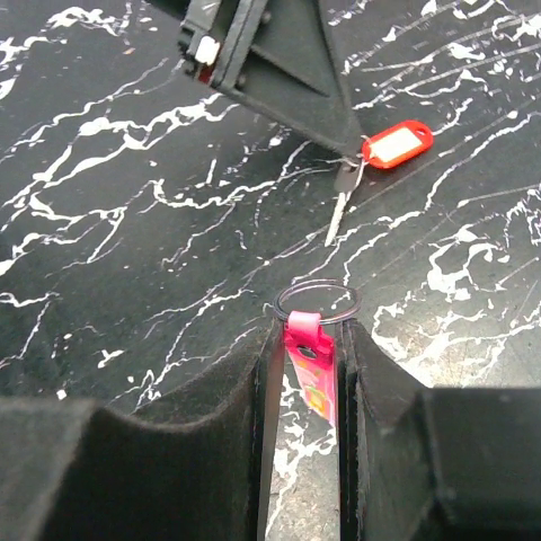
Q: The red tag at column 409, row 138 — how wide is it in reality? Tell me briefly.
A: About 2.2 centimetres.
